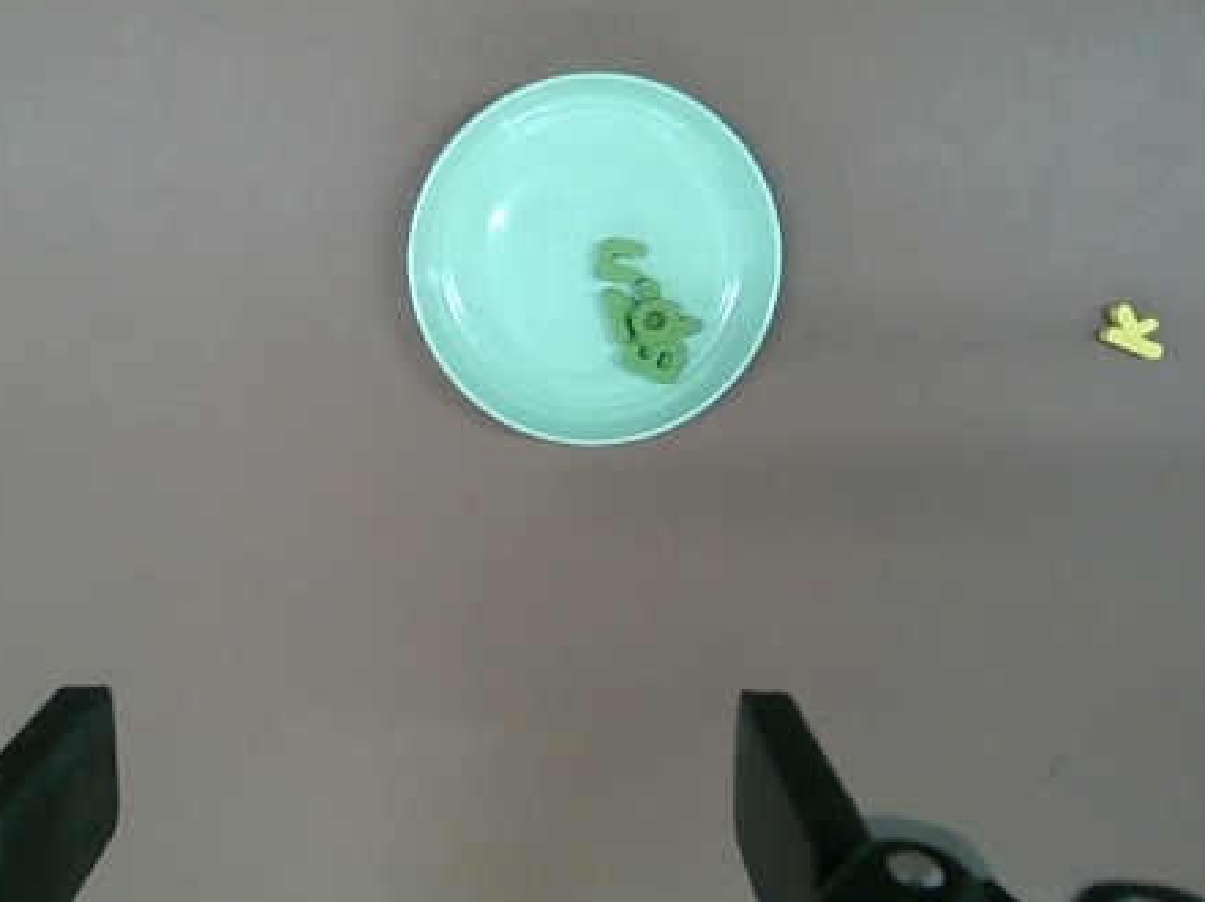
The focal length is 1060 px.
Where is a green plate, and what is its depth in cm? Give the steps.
Pixel: (576, 162)
Opposite edges: (410, 258), (781, 258)
Apparent size = 781 - 410 = 371 px
Real size ≈ 19.9 cm
Depth = focal length · real size / apparent size = 1060 · 19.9 / 371 = 56.9 cm
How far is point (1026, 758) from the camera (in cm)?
62.3
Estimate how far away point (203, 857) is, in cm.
64.4
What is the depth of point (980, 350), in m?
0.594
